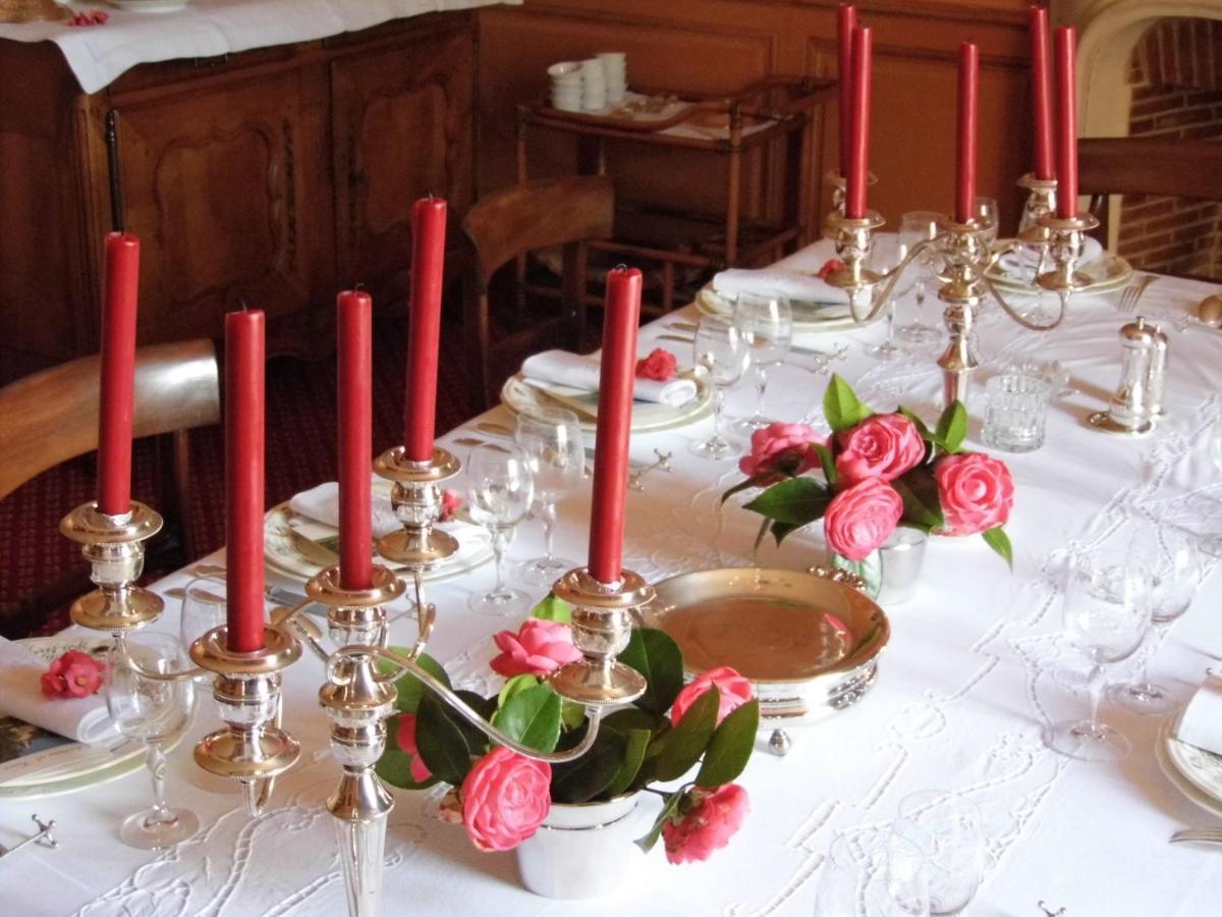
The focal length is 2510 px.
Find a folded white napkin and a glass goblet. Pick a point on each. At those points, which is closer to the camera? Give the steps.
Folded white napkin: pixel (589, 378), depth ≈ 280.4 cm
Glass goblet: pixel (152, 726), depth ≈ 196.5 cm
Compare the depths: 196.5 < 280.4
Closer to the camera: glass goblet
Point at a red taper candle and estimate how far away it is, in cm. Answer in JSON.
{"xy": [244, 479], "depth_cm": 154.2}
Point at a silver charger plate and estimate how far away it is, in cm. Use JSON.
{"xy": [776, 636], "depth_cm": 223.1}
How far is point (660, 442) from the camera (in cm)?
275.8
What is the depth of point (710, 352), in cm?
270.6
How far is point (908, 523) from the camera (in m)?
2.31
